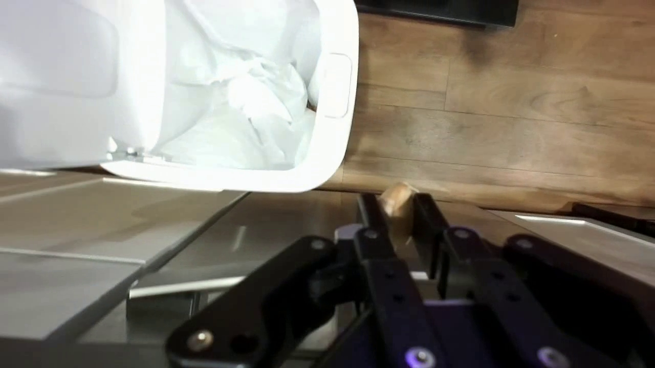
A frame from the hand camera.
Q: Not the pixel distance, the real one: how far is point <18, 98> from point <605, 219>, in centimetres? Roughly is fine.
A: 124 centimetres
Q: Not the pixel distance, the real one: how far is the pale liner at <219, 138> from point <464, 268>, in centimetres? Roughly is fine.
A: 61 centimetres
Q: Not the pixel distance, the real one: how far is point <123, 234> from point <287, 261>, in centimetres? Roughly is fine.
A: 47 centimetres
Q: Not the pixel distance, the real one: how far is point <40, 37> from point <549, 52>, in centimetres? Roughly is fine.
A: 120 centimetres
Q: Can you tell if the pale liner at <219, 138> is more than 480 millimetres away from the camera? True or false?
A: True
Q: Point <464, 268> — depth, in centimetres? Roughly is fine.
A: 11 centimetres
